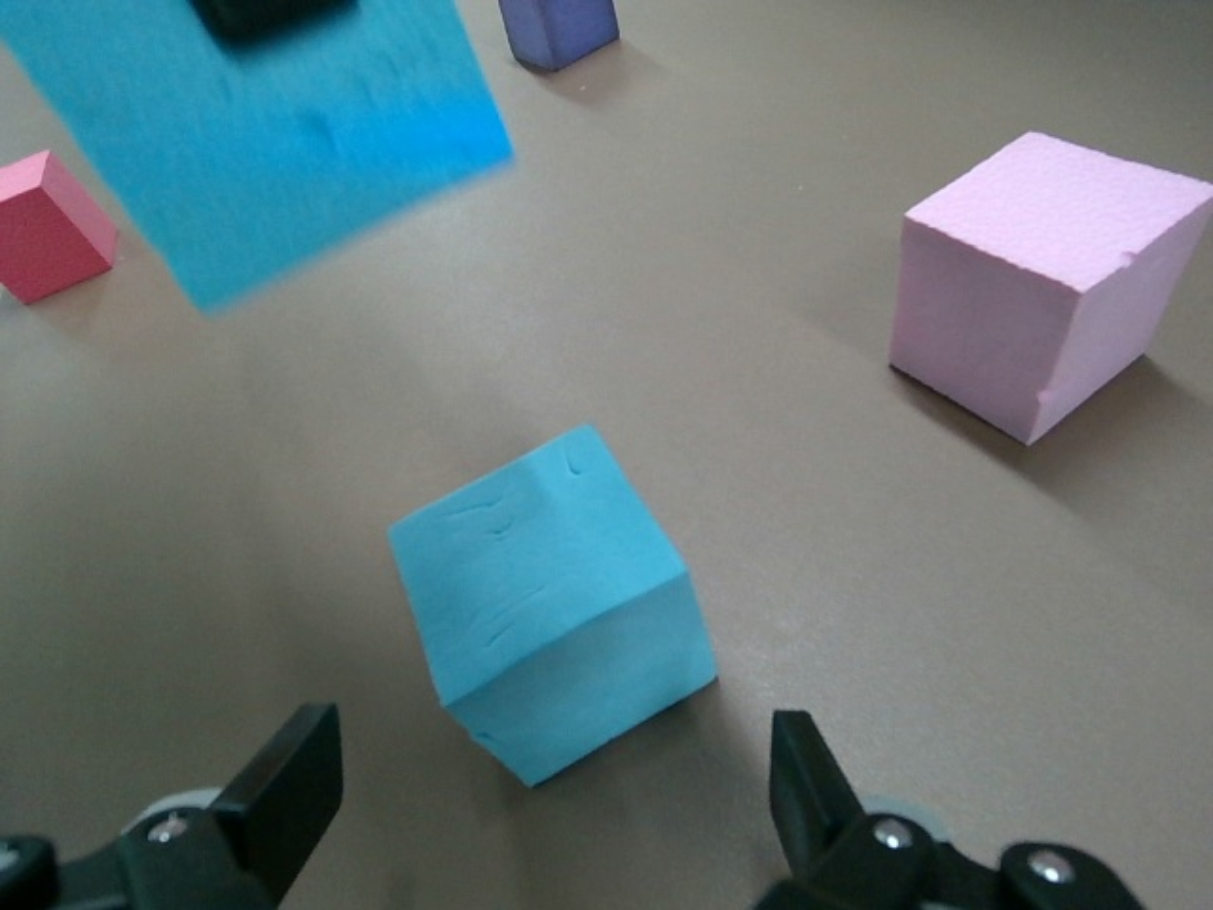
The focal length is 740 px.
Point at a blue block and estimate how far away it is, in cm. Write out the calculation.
Location: (554, 33)
Edges: (508, 35), (618, 35)
Size in pixels = 618 - 508 = 110 px
Real size ~ 8.0 cm
Depth = focal length * real size / size in pixels = 740 * 8.0 / 110 = 53.8 cm
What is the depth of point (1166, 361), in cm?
25.3
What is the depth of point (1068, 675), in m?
0.196
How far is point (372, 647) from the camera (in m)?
0.252
